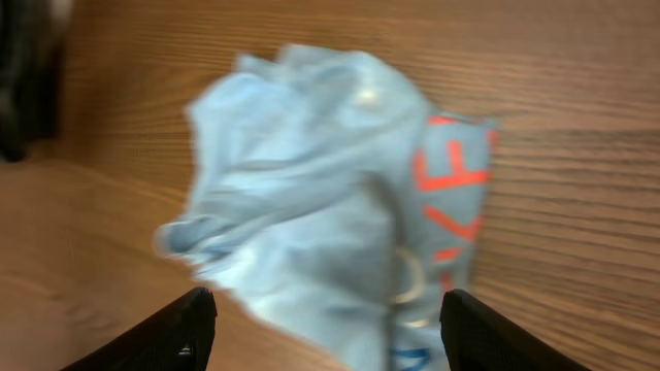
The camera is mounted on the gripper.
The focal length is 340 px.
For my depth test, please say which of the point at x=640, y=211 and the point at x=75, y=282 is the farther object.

point at x=75, y=282

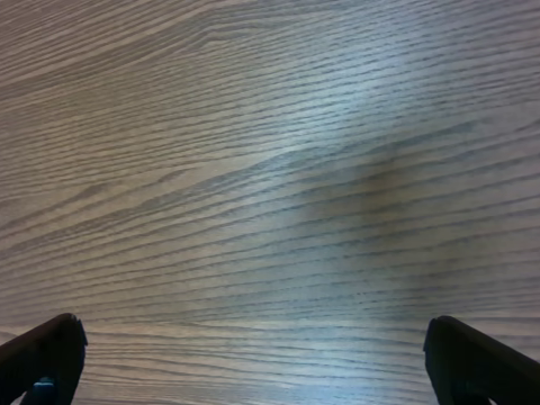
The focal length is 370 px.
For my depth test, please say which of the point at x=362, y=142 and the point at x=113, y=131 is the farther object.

point at x=113, y=131

